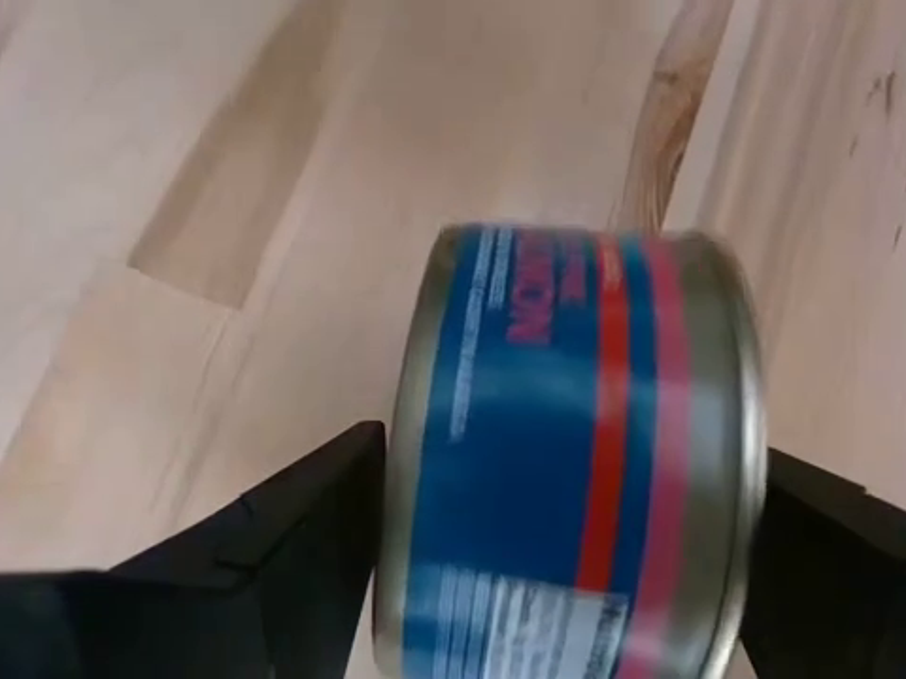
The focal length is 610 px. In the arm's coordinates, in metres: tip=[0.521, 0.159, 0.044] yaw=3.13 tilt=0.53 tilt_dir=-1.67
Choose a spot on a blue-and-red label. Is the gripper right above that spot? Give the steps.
Blue-and-red label: at (576, 451)
Where the gripper would land: (544, 444)
Offset right in the picture ≈ -0.001 m
Offset up in the picture ≈ 0.000 m
Picture right, in the arm's axes = (cos(yaw), sin(yaw)) = (cos(3.13), sin(3.13)) = (-1.000, 0.012)
Picture up, in the arm's axes = (-sin(yaw), cos(yaw)) = (-0.012, -1.000)
Move = offset right · picture right + offset up · picture up = -0.001 · (-1.000, 0.012) + 0.000 · (-0.012, -1.000) = (0.001, 0.000) m
New position = tip + move = (0.521, 0.159) + (0.001, 0.000) = (0.522, 0.159) m
Distance to move = √(0.001² + 0.000²) = 0.001 m
Lined up (within 0.02 m)? 0.001 < 0.02, so yes
